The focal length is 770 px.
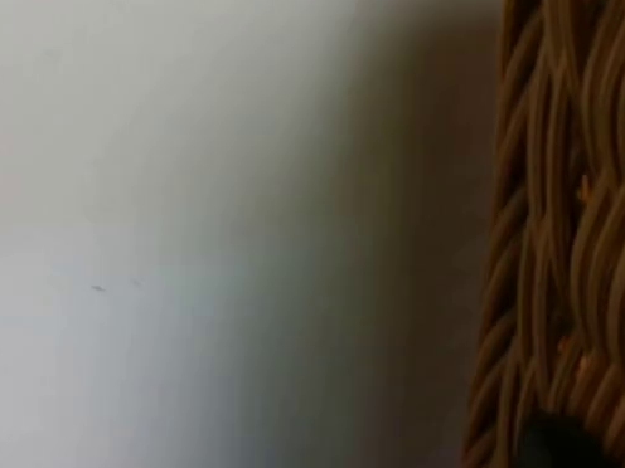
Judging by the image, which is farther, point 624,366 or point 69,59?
point 69,59

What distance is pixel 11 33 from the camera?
0.13 m

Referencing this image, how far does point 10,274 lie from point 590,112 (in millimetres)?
101

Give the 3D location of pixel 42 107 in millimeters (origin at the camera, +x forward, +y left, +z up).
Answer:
(134, 46, 22)

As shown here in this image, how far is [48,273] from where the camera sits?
0.475ft

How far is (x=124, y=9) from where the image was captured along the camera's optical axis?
0.453 feet

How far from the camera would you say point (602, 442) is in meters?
0.10

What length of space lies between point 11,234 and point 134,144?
0.03 m

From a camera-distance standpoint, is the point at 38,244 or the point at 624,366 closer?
the point at 624,366

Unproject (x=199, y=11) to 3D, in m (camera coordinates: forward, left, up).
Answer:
(0.147, 0.021, 0.042)

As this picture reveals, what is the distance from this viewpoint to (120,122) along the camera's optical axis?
14.5cm

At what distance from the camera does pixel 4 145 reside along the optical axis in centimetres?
13.3

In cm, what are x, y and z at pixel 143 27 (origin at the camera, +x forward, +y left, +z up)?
(14.1, 3.1, 3.7)

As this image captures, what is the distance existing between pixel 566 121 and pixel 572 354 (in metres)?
0.03

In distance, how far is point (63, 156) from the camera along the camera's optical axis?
0.458ft

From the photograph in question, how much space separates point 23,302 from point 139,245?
0.079ft

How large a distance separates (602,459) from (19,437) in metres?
0.11

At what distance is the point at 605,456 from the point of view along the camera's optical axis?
10.0 cm

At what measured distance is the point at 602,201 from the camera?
0.10 meters

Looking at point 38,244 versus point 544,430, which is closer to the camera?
point 544,430
